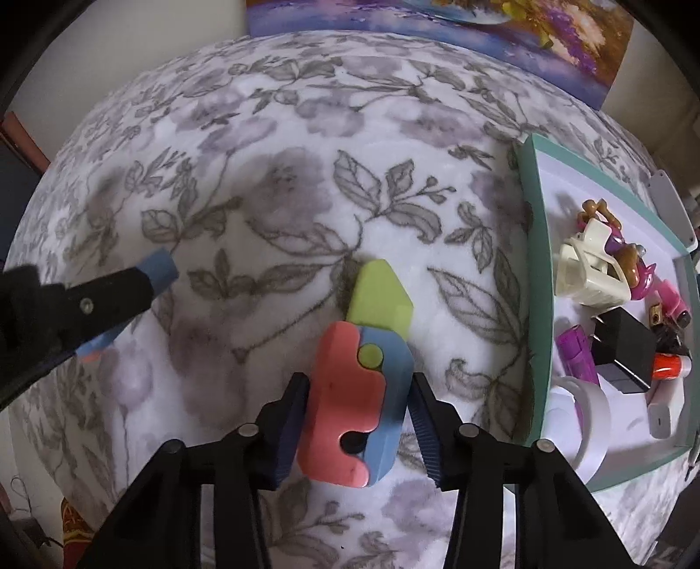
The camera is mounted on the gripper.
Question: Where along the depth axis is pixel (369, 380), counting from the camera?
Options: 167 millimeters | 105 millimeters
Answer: 105 millimeters

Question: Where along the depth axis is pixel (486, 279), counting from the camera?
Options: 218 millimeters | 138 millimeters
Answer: 138 millimeters

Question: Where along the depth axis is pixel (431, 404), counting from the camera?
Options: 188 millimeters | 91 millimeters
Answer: 91 millimeters

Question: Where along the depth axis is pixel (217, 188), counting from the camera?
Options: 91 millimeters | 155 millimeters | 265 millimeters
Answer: 155 millimeters

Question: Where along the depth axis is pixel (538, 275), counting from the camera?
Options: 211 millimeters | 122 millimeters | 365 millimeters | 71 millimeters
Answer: 122 millimeters

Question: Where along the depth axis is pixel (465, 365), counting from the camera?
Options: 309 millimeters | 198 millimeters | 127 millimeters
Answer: 127 millimeters

